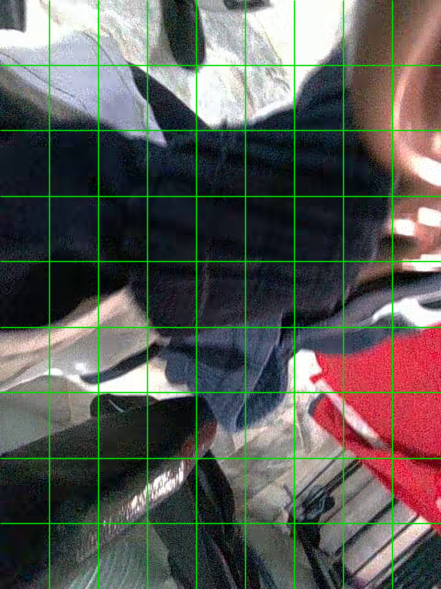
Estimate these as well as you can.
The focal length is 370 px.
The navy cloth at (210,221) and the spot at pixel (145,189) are 1.2cm apart.
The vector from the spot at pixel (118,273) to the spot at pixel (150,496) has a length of 3.9cm.
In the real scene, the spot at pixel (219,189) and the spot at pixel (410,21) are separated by 3.9cm, point to point.
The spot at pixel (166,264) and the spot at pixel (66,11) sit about 72.8cm from each other.
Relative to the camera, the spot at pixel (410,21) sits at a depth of 5.7cm.
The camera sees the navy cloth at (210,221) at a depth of 5.9cm.
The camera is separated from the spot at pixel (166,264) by 6.1cm.
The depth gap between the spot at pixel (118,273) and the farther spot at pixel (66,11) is 52.4cm.
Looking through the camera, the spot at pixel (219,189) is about 6.0cm away.
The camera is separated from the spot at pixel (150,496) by 6.4cm.
